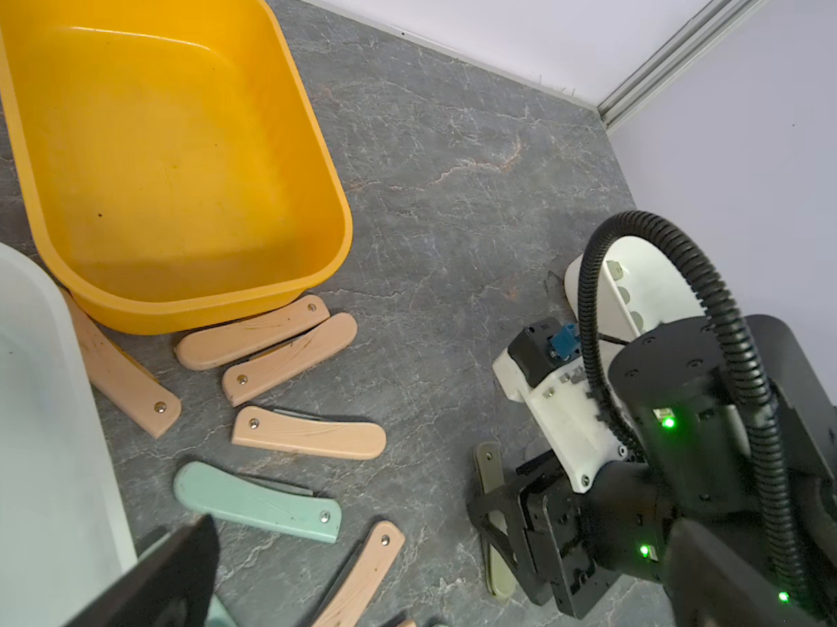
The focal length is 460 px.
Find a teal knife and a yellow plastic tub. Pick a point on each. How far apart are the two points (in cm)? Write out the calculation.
Teal knife: pixel (213, 492), depth ≈ 25.6 cm
Yellow plastic tub: pixel (186, 204), depth ≈ 31.9 cm
Gap in the image plane ≈ 16.8 cm
Depth gap = 31.9 − 25.6 = 6.3 cm
Straight-line distance = √(gap in the image plane² + depth gap²) = √(16.8² + 6.3²) = 17.9 cm
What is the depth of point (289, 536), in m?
0.274
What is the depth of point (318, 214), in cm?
32.7
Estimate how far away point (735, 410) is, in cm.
16.0
